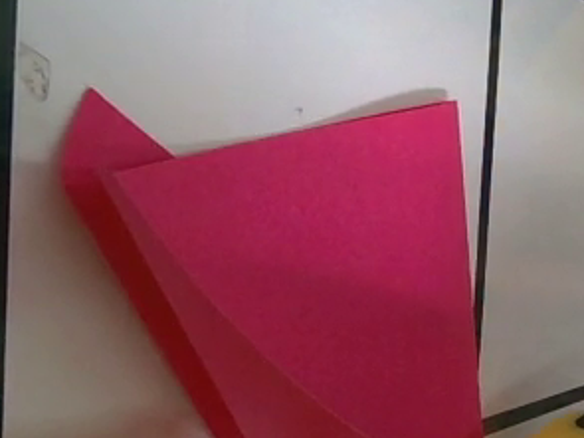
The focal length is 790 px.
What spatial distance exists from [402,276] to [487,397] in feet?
0.144

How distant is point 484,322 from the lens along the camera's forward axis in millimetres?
158

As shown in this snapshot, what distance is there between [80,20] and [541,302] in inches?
4.91

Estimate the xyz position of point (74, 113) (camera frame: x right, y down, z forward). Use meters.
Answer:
(-0.024, -0.011, 0.091)

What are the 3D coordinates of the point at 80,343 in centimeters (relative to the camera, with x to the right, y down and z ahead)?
(-2.4, 1.4, 9.2)

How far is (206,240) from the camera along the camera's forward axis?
0.104 m

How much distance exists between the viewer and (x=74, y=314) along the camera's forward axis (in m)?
0.091

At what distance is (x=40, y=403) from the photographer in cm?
8.9

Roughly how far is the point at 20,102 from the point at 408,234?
7.1 centimetres

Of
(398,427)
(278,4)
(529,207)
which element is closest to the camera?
(278,4)

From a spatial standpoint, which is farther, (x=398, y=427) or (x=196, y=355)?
(x=398, y=427)

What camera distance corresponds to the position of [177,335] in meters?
0.101

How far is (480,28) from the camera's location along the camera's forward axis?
5.96 inches

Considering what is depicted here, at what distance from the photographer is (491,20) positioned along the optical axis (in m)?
0.154

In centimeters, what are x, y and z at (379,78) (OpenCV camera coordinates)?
(1.5, -2.3, 12.9)

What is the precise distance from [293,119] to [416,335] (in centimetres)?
4.7

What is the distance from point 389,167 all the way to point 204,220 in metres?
0.040

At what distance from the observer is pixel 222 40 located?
4.15 inches

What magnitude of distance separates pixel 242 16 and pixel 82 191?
0.110 feet

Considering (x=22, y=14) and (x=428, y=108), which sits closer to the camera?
(x=22, y=14)

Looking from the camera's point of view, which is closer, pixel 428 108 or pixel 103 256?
pixel 103 256

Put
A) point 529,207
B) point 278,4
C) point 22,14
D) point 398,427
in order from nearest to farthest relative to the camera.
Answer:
point 22,14 → point 278,4 → point 398,427 → point 529,207

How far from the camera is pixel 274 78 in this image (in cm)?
11.2
